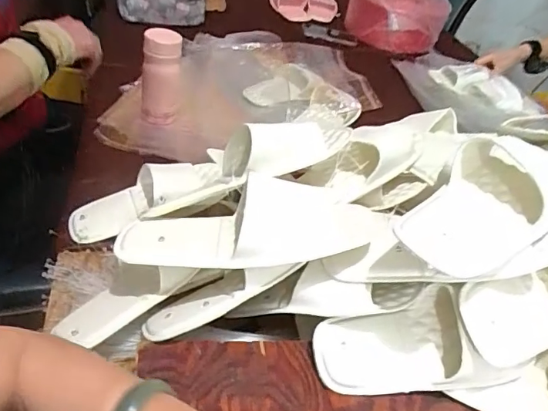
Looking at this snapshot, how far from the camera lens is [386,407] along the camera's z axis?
45.4 cm

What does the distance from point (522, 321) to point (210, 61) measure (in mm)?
827

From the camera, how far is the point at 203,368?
0.445m

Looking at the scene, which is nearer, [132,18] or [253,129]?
[253,129]

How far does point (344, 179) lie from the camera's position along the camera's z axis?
61.0cm

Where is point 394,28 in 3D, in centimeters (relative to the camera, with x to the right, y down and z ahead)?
(34.1, -50.4, 145.2)

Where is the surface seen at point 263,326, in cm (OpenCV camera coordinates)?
(-1.3, 14.5, 55.7)

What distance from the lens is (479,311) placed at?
0.462 m

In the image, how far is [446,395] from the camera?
1.571 ft

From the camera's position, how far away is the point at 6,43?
61.3 centimetres

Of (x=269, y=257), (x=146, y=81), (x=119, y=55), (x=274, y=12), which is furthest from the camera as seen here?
(x=274, y=12)

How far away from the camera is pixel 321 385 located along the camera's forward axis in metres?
0.455

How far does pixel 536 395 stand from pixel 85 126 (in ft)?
2.477

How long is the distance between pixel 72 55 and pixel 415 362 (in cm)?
62.2

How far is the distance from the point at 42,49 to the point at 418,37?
113.8 centimetres

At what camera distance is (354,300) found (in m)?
0.479

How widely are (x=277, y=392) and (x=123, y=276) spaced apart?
22.8 centimetres

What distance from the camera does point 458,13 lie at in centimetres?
202.3

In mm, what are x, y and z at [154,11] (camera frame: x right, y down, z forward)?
(-315, -500, 1264)

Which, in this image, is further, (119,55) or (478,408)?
(119,55)

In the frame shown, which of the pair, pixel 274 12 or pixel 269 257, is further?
pixel 274 12

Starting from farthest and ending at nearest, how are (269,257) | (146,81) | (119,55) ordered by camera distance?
(119,55) → (146,81) → (269,257)
